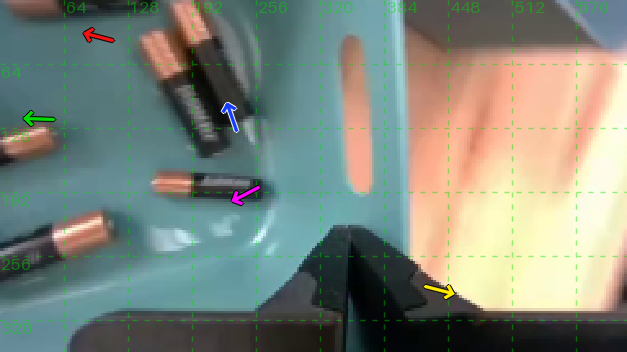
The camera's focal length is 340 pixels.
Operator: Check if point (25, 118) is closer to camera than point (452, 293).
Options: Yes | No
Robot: No
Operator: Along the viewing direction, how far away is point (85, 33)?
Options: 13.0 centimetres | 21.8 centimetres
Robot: 13.0 centimetres
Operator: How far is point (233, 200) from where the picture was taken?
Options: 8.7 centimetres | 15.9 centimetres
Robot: 15.9 centimetres
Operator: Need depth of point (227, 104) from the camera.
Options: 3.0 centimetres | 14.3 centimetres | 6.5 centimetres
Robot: 14.3 centimetres
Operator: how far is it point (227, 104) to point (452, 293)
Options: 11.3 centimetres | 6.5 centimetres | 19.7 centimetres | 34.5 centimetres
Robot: 11.3 centimetres
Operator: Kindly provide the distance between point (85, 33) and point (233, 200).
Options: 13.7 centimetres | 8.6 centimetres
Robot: 8.6 centimetres
